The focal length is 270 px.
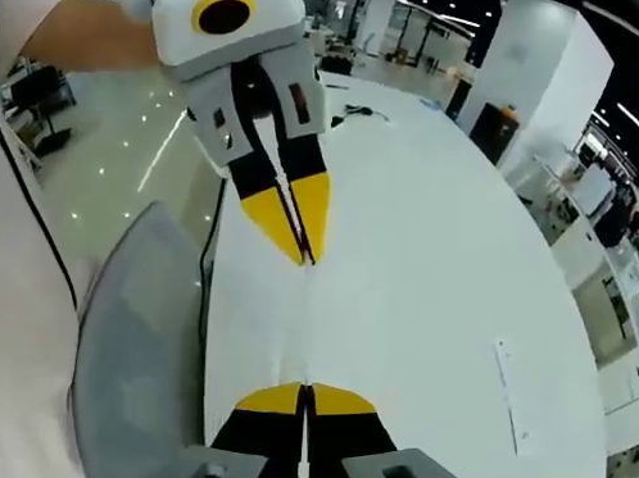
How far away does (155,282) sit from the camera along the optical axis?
0.333 meters

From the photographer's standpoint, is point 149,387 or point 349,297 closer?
point 149,387

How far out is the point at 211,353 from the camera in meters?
0.355

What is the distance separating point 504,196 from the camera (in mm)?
959

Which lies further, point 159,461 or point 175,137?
point 175,137

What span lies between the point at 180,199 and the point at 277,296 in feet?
5.981

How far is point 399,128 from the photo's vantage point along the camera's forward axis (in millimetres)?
1067

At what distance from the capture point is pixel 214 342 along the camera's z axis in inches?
14.47

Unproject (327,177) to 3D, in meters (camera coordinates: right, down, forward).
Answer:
(0.005, -0.034, 0.149)

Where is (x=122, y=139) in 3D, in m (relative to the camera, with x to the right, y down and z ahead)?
(-2.080, -1.116, 2.199)

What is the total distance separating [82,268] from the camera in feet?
0.799

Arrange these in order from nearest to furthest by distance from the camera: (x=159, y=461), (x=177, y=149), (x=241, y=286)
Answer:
1. (x=159, y=461)
2. (x=241, y=286)
3. (x=177, y=149)

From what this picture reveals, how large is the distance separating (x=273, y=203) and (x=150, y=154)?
2.687 m

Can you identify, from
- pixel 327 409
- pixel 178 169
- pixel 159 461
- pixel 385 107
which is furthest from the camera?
pixel 178 169

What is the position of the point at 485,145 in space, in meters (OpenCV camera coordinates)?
(1.712, -0.976, 2.291)

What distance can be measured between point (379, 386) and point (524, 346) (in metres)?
0.427

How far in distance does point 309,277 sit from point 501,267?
1.839ft

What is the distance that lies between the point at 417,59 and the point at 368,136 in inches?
247.68

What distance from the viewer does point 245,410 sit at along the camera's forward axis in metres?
0.075

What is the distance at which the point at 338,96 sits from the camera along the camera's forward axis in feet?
3.807

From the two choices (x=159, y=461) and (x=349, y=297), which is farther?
(x=349, y=297)

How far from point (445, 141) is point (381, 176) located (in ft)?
2.094

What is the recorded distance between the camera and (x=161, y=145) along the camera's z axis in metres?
2.275
